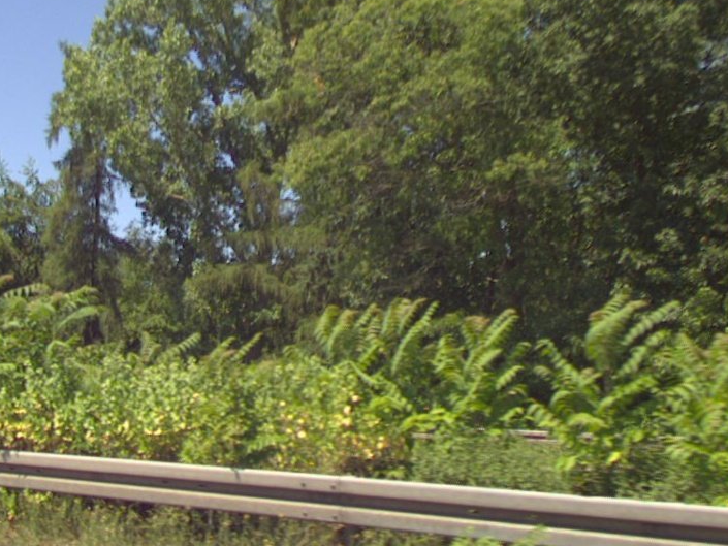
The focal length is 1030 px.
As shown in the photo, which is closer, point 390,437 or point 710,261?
point 390,437

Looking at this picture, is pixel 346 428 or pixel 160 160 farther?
pixel 160 160

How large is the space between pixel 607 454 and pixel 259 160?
48.7 metres

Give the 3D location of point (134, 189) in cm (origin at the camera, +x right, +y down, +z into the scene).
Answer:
(-1154, -425, 5174)

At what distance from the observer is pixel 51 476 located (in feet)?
25.7

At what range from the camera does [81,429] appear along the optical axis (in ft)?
27.5

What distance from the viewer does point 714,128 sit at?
32164mm

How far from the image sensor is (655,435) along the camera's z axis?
6.84 meters

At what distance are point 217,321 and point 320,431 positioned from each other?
47.6 m

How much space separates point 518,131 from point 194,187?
967 inches

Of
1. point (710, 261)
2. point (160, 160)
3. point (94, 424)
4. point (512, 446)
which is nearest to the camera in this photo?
point (512, 446)

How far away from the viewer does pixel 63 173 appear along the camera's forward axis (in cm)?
5399

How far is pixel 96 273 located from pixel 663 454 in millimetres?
51507

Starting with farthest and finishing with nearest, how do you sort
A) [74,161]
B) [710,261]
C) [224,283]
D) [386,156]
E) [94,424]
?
[74,161], [224,283], [386,156], [710,261], [94,424]

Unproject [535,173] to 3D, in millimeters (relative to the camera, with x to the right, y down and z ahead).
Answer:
(4428, -2572, 30292)

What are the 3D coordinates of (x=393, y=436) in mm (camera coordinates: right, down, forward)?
(195, 1114, 7432)

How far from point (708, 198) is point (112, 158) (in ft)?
110

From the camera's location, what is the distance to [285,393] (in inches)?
289

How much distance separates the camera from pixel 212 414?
7.49m

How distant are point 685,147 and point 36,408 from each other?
28.4 metres

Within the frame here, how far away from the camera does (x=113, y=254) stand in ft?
180

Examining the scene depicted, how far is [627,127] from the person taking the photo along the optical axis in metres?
30.0

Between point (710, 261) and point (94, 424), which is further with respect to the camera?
point (710, 261)
